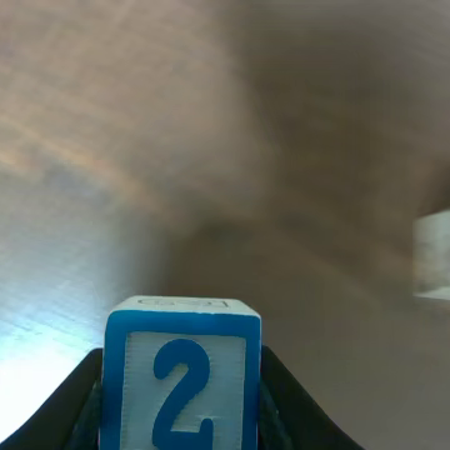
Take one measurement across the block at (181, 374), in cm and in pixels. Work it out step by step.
Real size: about 3.0 cm
Edge pixels: (102, 372), (259, 377)
Apparent size = sqrt((259 - 102)^2 + (377 - 372)^2) = 157 px
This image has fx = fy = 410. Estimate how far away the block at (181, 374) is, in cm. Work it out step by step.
Distance from the camera = focal length * real size / apparent size = 410 * 3.0 / 157 = 7.8 cm
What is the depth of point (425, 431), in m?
0.15
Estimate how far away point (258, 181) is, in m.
0.15
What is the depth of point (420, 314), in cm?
15.2
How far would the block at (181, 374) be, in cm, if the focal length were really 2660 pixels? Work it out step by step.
Distance from the camera = focal length * real size / apparent size = 2660 * 3.0 / 157 = 50.8 cm
